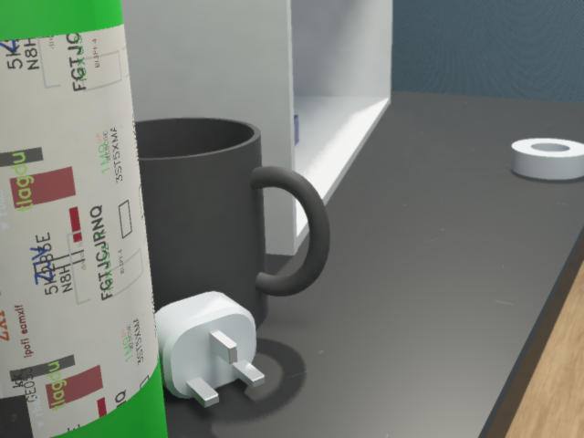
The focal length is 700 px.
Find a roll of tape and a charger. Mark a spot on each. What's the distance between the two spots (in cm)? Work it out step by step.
Roll of tape: pixel (547, 161), depth: about 56.6 cm
Charger: pixel (205, 345), depth: about 28.8 cm
Offset across the image: about 26.2 cm
Depth offset = 56.6 - 28.8 = 27.8 cm
Straight-line distance = sqrt(offset across the image^2 + depth offset^2) = sqrt(26.2^2 + 27.8^2) = 38.2 cm
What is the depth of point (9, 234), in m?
0.185
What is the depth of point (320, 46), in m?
0.886
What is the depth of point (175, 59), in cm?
41.1
